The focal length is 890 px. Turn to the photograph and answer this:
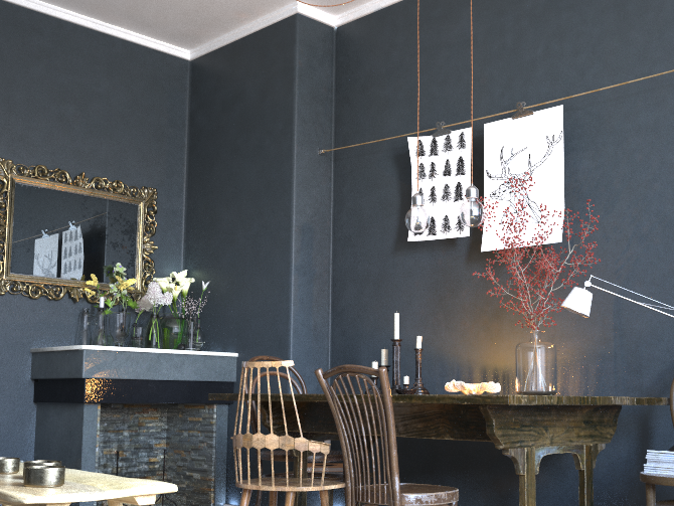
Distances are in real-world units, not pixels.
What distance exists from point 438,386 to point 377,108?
5.42 ft

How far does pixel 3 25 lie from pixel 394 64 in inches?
88.2

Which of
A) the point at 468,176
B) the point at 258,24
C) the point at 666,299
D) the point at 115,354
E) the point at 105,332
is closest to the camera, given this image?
the point at 666,299

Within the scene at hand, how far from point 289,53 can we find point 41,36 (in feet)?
4.79

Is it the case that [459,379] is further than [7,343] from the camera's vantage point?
No

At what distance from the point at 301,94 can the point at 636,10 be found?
6.56ft

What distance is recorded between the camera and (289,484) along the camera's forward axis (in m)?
3.42

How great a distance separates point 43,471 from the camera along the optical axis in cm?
160

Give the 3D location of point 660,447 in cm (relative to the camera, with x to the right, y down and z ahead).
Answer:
(135, 81, 365)

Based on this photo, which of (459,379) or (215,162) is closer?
(459,379)

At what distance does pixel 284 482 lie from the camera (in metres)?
3.50

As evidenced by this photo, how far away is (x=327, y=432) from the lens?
3.68 metres

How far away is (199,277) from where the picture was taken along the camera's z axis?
5.72 m

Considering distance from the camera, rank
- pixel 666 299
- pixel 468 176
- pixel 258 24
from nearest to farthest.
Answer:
pixel 666 299 → pixel 468 176 → pixel 258 24

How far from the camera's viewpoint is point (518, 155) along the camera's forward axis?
14.0ft

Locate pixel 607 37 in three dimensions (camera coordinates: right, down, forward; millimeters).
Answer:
(1237, -984, 4092)

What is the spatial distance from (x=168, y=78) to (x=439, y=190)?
228 centimetres

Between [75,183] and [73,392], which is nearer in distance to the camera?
[73,392]

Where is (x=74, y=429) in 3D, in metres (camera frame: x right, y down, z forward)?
(-1.39, 0.93, 4.74)

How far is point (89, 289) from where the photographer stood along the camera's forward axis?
528 centimetres

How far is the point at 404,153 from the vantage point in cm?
494

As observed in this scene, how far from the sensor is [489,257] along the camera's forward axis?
14.5 feet

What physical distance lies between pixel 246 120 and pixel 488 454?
2544 millimetres
